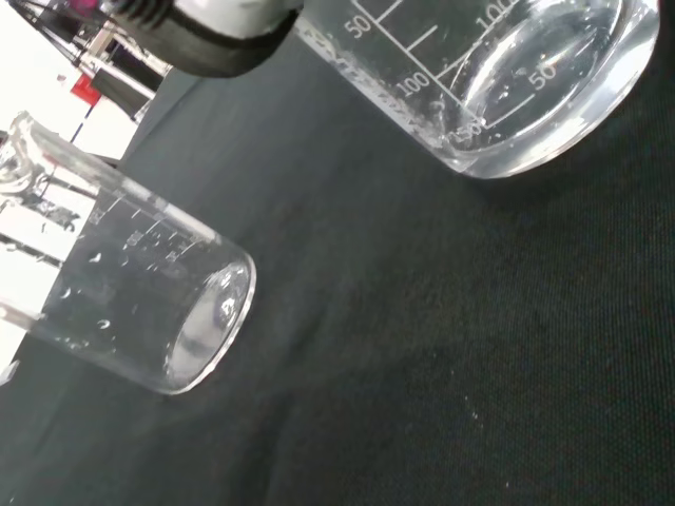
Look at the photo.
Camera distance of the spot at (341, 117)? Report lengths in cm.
26.9 centimetres
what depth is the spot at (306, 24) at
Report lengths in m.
0.135 metres
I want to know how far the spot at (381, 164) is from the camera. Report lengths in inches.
8.6 inches
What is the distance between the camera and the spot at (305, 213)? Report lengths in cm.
24.5 centimetres
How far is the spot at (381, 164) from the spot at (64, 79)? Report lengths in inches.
198.7 inches
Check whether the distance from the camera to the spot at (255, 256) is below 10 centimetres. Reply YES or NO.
NO
